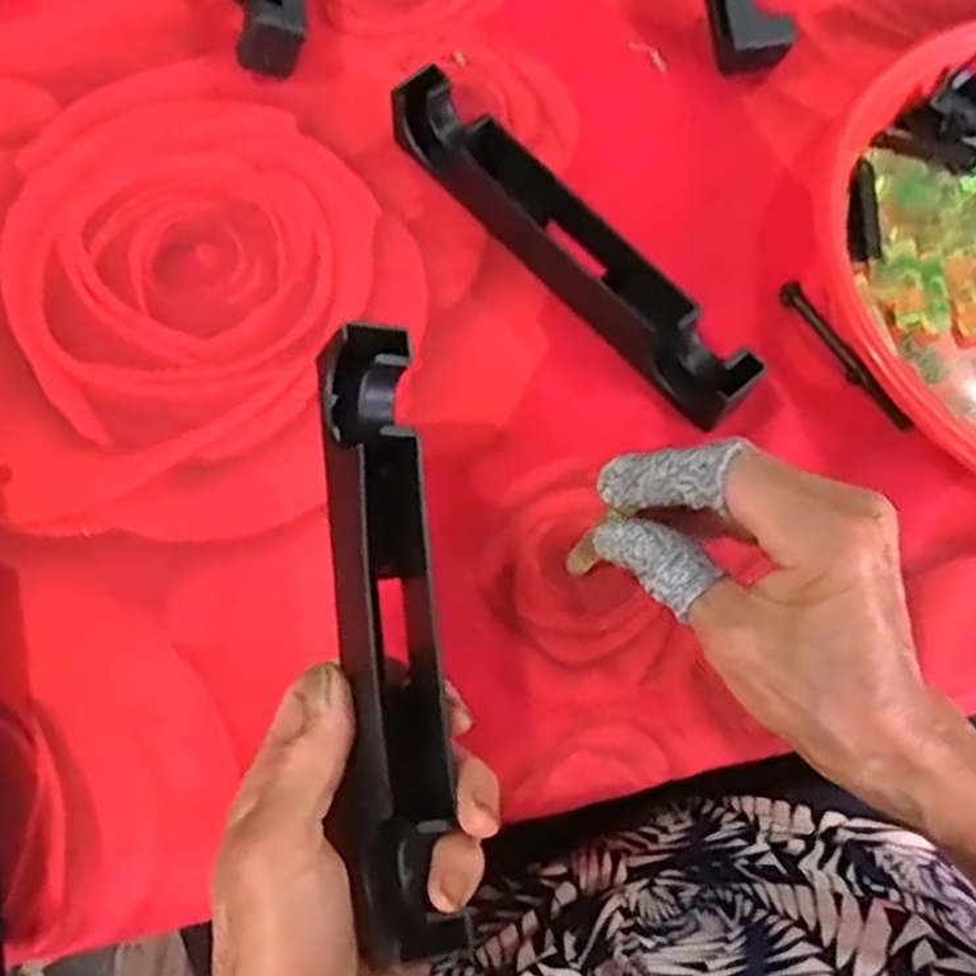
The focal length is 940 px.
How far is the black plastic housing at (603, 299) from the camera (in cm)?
39.4
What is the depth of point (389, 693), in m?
0.284
